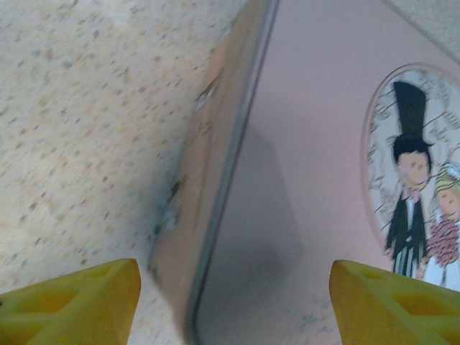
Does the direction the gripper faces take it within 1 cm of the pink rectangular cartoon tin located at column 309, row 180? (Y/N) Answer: N
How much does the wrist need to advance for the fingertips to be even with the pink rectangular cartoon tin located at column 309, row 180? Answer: For the fingertips to be even with the pink rectangular cartoon tin located at column 309, row 180, the arm must advance 3 cm.
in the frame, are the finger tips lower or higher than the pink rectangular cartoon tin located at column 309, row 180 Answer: The finger tips are lower in the frame.
